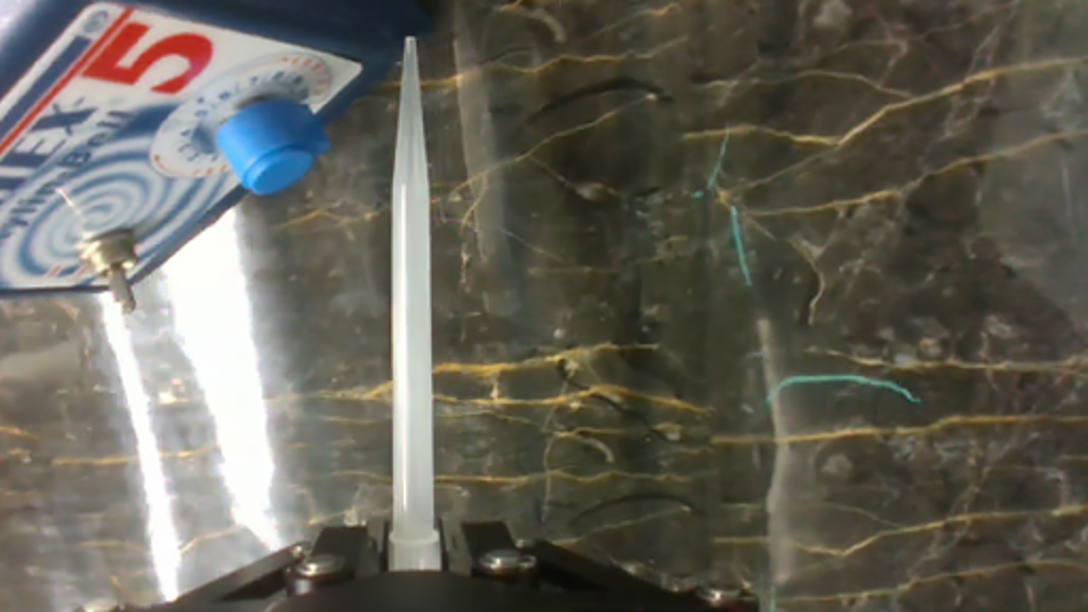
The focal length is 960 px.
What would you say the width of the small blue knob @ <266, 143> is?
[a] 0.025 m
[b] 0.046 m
[a]
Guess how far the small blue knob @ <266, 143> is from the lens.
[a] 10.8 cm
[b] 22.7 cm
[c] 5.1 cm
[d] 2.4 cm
[b]
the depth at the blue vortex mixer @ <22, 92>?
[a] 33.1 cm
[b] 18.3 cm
[b]
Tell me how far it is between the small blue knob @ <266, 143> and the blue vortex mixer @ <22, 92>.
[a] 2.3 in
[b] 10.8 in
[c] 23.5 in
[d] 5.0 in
[a]
